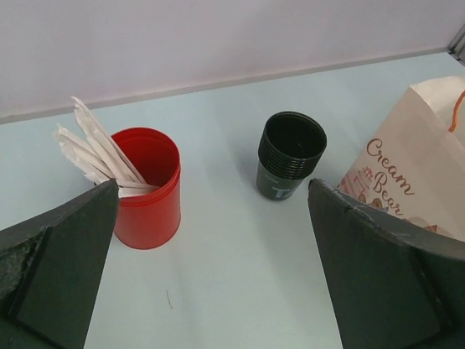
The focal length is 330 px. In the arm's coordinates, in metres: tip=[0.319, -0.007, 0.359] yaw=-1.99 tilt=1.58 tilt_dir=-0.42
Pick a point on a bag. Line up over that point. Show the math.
Bag: pixel (414, 185)
Going straight down, the gripper lands at: (200, 338)
Offset right in the picture ≈ 0.219 m
Offset up in the picture ≈ 0.108 m
Picture right, in the arm's axes = (cos(yaw), sin(yaw)) = (cos(-1.99), sin(-1.99)) = (-0.407, -0.913)
Picture up, in the arm's axes = (-sin(yaw), cos(yaw)) = (0.913, -0.407)
Move = offset right × picture right + offset up × picture up = 0.219 × (-0.407, -0.913) + 0.108 × (0.913, -0.407) = (0.009, -0.244) m
Target = tip + move = (0.319, -0.007) + (0.009, -0.244) = (0.328, -0.251) m
Distance to move = √(0.009² + (-0.244)²) = 0.244 m
Lined up before the move (within 0.02 m)? 0.244 ≥ 0.02, so no
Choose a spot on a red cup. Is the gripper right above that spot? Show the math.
Red cup: pixel (148, 221)
Going straight down, the gripper lands at: (200, 338)
Offset right in the picture ≈ -0.070 m
Offset up in the picture ≈ 0.115 m
Picture right, in the arm's axes = (cos(yaw), sin(yaw)) = (cos(-1.99), sin(-1.99)) = (-0.407, -0.913)
Picture up, in the arm's axes = (-sin(yaw), cos(yaw)) = (0.913, -0.407)
Move = offset right × picture right + offset up × picture up = -0.070 × (-0.407, -0.913) + 0.115 × (0.913, -0.407) = (0.133, 0.017) m
Target = tip + move = (0.319, -0.007) + (0.133, 0.017) = (0.452, 0.010) m
Distance to move = √(0.133² + 0.017²) = 0.134 m
Lined up (within 0.02 m)? 0.134 ≥ 0.02, so no
